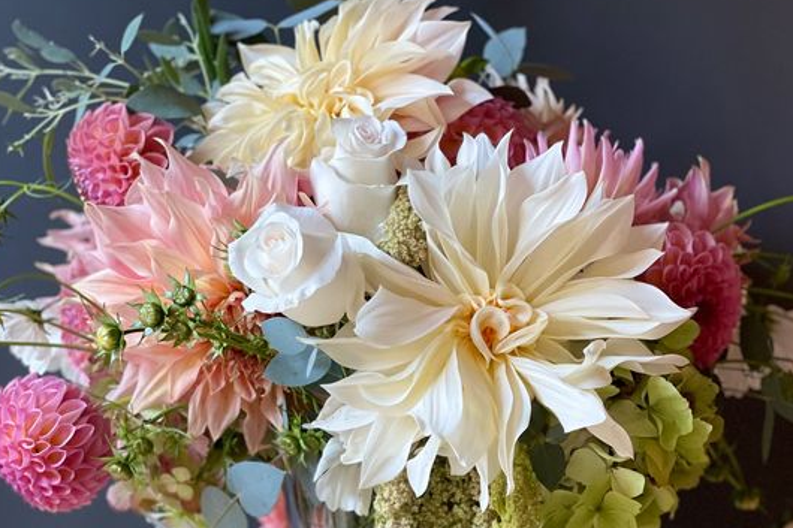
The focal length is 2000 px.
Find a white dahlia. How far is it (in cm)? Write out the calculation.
Location: (494, 322)
Opposite edges: (326, 489), (632, 199)
Size in pixels = √((632 − 326)² + (489 − 199)²) = 422 px
Actual size ≈ 21.1 cm
Distance from the camera = focal length × actual size / size in pixels = 2000 × 21.1 / 422 = 100.0 cm
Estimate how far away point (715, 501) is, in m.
1.40
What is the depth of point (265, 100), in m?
1.12
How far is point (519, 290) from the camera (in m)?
1.01
